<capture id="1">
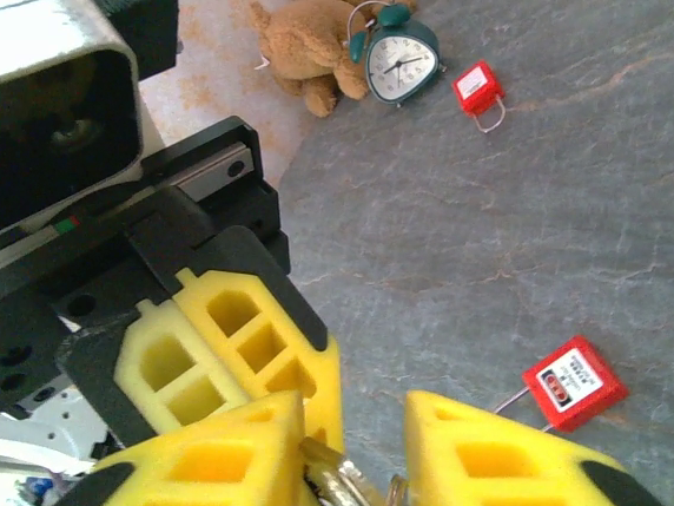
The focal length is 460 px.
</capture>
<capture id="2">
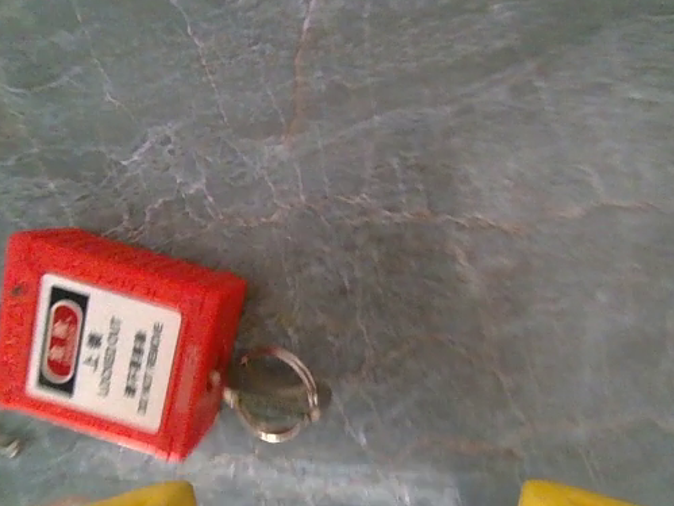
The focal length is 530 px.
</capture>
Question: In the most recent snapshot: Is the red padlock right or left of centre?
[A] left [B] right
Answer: A

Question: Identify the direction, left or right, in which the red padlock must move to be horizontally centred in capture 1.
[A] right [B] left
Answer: B

